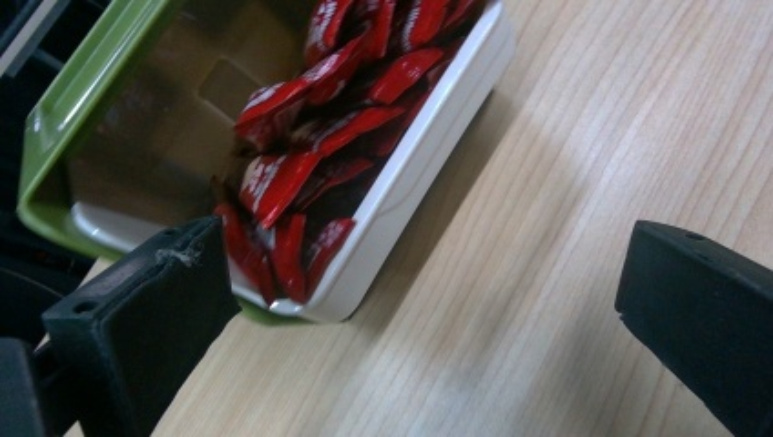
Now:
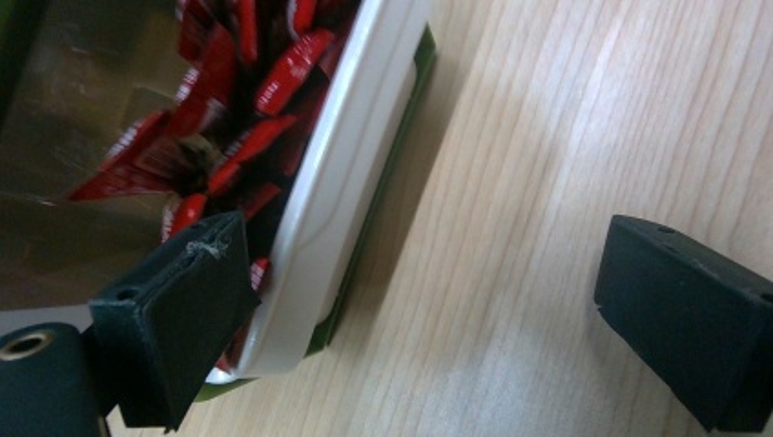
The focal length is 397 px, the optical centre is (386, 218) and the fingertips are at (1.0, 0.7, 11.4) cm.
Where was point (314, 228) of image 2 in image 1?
[394, 201]
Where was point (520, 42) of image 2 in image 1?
[569, 95]
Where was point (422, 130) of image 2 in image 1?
[470, 148]
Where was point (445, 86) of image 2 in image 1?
[498, 117]
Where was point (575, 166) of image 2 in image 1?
[602, 201]
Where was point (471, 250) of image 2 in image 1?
[500, 255]
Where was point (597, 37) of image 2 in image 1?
[635, 104]
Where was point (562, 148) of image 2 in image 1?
[593, 185]
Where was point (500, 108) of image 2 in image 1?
[543, 145]
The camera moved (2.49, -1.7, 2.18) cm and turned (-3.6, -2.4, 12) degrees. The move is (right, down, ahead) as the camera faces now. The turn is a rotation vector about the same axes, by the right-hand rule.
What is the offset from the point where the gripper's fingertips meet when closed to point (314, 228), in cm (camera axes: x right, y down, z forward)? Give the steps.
Same point in image 1: (394, 201)
Lens distortion: small
Without the rotation = (394, 201) rotated by (3.6, 2.4, -12) degrees = (404, 173)
Shift in x = 404 − 314 = 90 px
Pixels from centre = 404 − 386 = 18 px
Depth = (focal length × move right − pixels from centre × move ahead) / shift = (397 × 2.49 − 18 × 2.18) / 90 = (988.53 − 39.24) / 90 = 949.29 / 90 = 10.5 cm
Right of the camera = (x − centre x) × depth / focal length = (314 − 386) × 10.5 / 397 = -1.9 cm
Down from the camera = (y − centre y) × depth / focal length = (228 − 218) × 10.5 / 397 = 0.3 cm
Offset = (right, down, depth) − fingertips = (-1.9, 0.3, 10.5) − (1.0, 0.7, 11.4) = (-2.9, -0.4, -0.9) cm
Would the fingertips close on that exact spot? maybe
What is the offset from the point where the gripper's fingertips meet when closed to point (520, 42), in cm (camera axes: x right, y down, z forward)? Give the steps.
Same point in image 1: (569, 95)
Lens distortion: small
Without the rotation = (569, 95) rotated by (3.6, 2.4, -12) degrees = (561, 25)
Shift in x = 561 − 520 = 41 px
Pixels from centre = 561 − 386 = 175 px
Depth = (focal length × move right − pixels from centre × move ahead) / shift = (397 × 2.49 − 175 × 2.18) / 41 = (988.53 − 381.5) / 41 = 607.03 / 41 = 14.8 cm
Right of the camera = (x − centre x) × depth / focal length = (520 − 386) × 14.8 / 397 = 5.0 cm
Down from the camera = (y − centre y) × depth / focal length = (42 − 218) × 14.8 / 397 = -6.6 cm
Offset = (right, down, depth) − fingertips = (5.0, -6.6, 14.8) − (1.0, 0.7, 11.4) = (4.0, -7.3, 3.4) cm
Would the fingertips close on that exact spot? no
